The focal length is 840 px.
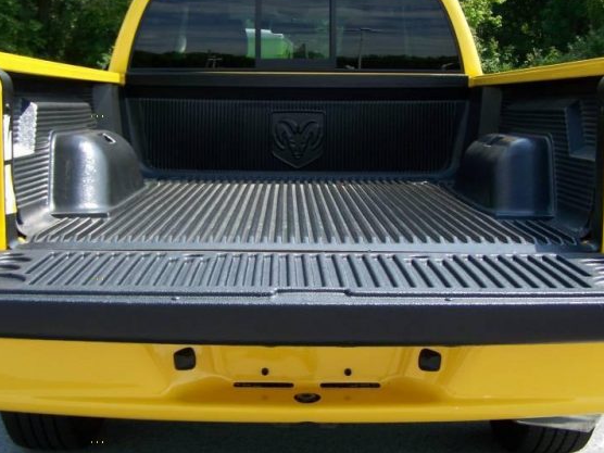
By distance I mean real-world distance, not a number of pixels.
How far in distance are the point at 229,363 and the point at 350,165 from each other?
2302 millimetres

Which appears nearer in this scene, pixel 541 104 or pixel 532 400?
pixel 532 400

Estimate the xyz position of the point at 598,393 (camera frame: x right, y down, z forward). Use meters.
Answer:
(0.85, 0.48, 2.41)

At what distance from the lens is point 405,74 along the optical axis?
4.49 m

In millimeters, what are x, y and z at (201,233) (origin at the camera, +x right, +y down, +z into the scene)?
(-372, 24, 3112)

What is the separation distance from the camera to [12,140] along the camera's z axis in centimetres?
280

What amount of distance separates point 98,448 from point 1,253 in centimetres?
124

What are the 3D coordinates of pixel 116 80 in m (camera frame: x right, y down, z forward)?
(-0.94, -0.74, 4.26)

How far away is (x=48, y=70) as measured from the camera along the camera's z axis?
10.3 ft

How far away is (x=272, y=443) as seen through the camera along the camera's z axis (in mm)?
3651

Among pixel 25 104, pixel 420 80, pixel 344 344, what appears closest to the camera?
pixel 344 344

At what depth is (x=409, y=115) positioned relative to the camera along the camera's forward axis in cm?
450

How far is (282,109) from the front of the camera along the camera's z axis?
4475 millimetres

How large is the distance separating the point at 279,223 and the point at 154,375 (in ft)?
3.51

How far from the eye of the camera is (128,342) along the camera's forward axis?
227cm

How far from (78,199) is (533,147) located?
1818 mm

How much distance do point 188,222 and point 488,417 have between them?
1441mm

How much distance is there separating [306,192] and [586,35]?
35.5 metres

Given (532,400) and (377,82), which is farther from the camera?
(377,82)

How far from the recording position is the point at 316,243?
2916mm

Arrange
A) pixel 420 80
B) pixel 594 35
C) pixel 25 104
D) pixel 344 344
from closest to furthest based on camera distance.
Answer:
pixel 344 344 → pixel 25 104 → pixel 420 80 → pixel 594 35

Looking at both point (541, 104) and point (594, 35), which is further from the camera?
point (594, 35)

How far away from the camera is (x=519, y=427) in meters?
3.39
